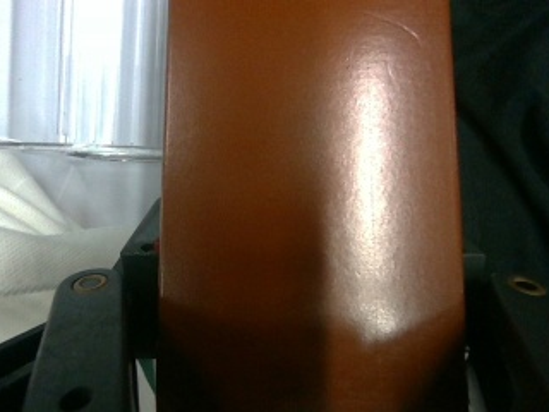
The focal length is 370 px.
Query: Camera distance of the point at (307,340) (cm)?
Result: 7 centimeters.
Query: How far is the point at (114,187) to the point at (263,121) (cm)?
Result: 16 centimeters.
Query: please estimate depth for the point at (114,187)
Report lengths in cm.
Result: 20 centimeters.
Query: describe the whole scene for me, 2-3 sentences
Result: A glossy orange-brown, box-like object fills the middle of the view, with black gripper fingers on either side. Clear, see-through material and some white fabric are on the left, and dark fabric is on the right. A bright reflection runs down the object's face.
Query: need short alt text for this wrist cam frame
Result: Glossy orange-brown box-like object between gripper fingers
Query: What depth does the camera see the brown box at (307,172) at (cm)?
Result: 7 centimeters.
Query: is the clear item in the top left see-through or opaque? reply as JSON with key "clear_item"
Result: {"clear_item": "see-through"}
